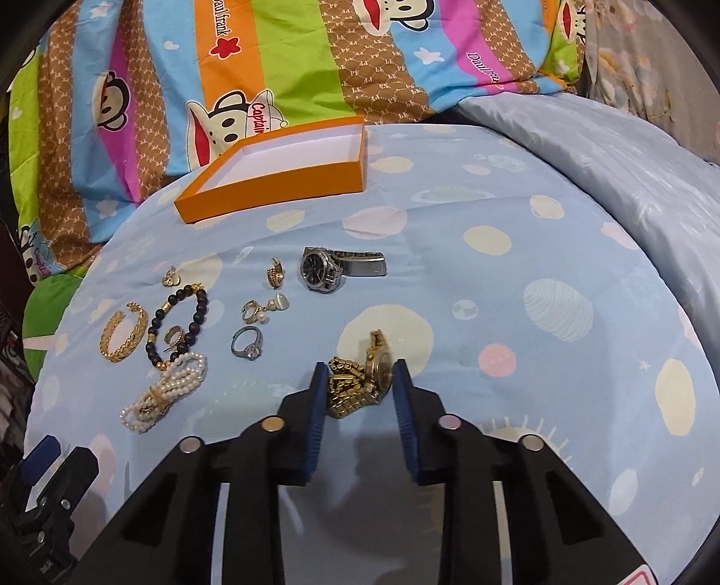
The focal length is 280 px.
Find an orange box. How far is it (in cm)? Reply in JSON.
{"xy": [318, 153], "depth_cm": 33.1}
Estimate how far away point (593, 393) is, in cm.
9.9
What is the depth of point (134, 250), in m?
0.261
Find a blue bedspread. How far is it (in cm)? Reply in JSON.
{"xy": [518, 303], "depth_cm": 14.2}
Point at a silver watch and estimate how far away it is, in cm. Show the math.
Location: (323, 267)
Edges: (300, 268), (385, 275)
Span in pixels = √((385 − 300)² + (275 − 268)²) = 85 px
Actual span ≈ 5.3 cm
Depth = focal length × actual span / span in pixels = 280 × 5.3 / 85 = 17.5 cm
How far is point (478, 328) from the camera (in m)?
0.137
